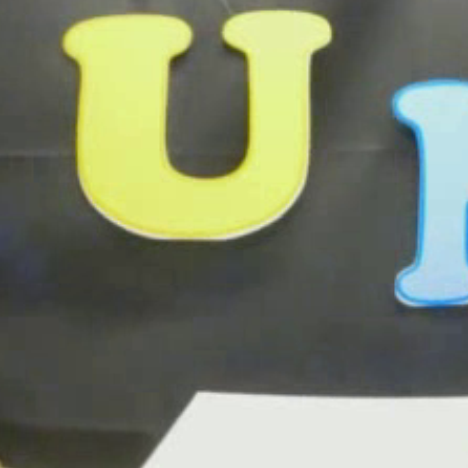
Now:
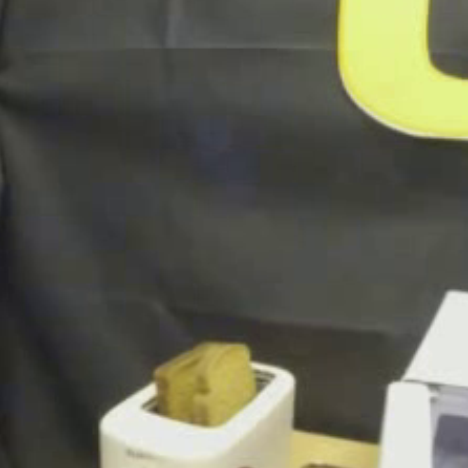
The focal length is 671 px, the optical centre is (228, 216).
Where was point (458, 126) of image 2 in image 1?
[198, 227]
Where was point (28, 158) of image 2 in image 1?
out of view
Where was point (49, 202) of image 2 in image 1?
out of view
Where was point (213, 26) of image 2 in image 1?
out of view
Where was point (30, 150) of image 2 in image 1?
out of view
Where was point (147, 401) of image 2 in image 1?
out of view
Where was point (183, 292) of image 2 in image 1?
out of view
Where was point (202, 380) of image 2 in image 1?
out of view
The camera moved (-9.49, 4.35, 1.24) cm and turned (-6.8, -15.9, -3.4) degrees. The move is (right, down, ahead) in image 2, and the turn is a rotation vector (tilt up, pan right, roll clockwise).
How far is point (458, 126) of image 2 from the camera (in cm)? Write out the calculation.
Match in image 1: (198, 227)
Lens distortion: too large to triangulate
Depth ~ 82.7 cm
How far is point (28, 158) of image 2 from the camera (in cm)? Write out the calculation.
Match in image 1: out of view, so can't triangulate
Depth ~ 96.2 cm
